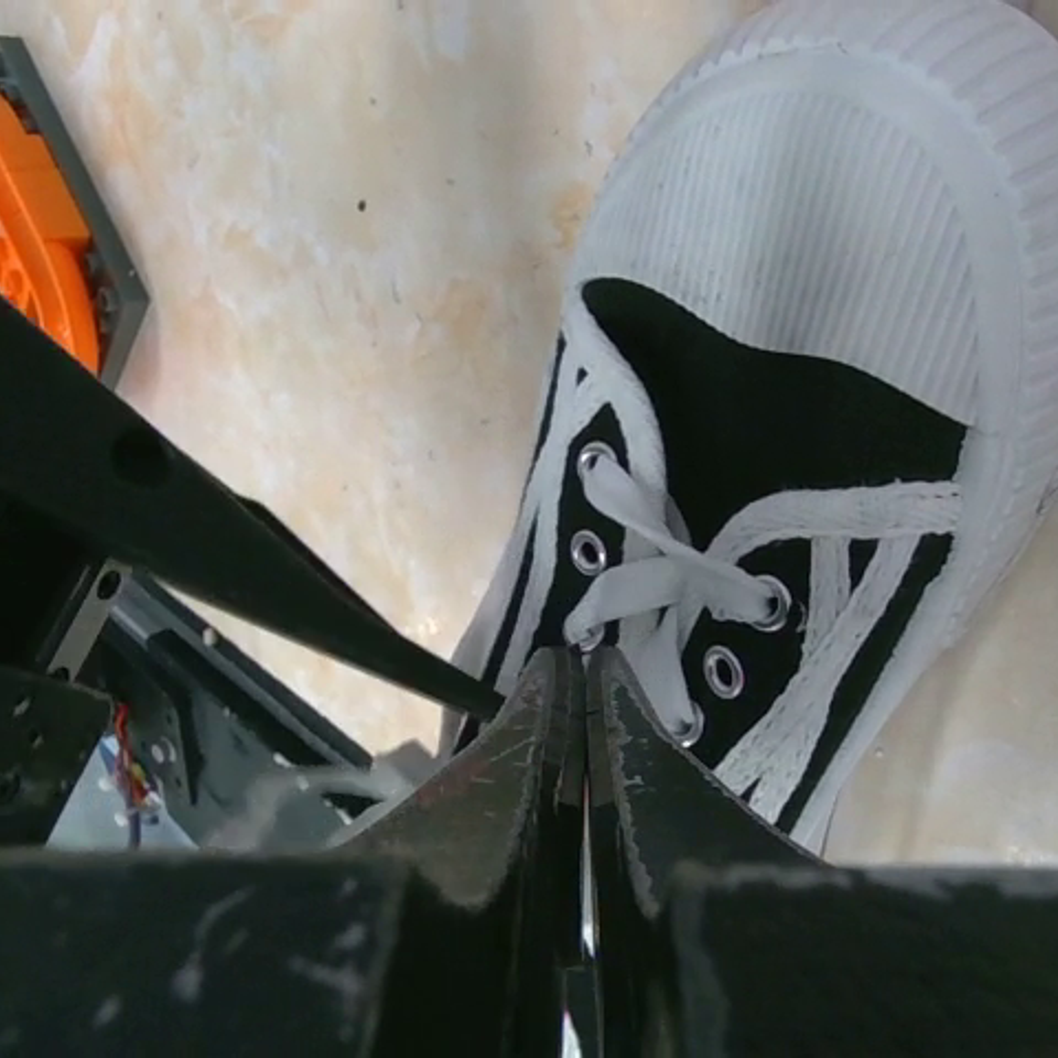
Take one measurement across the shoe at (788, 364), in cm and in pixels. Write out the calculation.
Real size ≈ 8.7 cm
Edge pixels: (575, 255), (1049, 499)
Size in the image = √((1049 − 575)² + (499 − 255)²) = 533 px
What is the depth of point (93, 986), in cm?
3.1
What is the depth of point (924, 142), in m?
0.12
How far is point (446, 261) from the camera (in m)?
0.25
